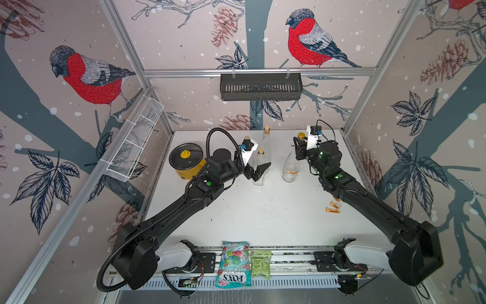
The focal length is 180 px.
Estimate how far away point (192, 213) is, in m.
0.52
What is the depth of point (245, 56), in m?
0.92
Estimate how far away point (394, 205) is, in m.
0.86
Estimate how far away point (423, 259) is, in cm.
42.2
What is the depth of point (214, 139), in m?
0.54
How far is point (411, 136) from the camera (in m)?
0.72
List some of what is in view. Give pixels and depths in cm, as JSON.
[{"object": "square glass bottle with cork", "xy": [247, 141], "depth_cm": 60.8}, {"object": "yellow pot with glass lid", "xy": [187, 160], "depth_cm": 92.4}, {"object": "black hanging wire shelf", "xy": [232, 88], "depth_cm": 94.9}]
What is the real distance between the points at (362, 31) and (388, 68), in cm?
23.0
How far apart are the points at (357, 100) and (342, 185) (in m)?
0.75
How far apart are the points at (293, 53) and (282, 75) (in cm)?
11.2
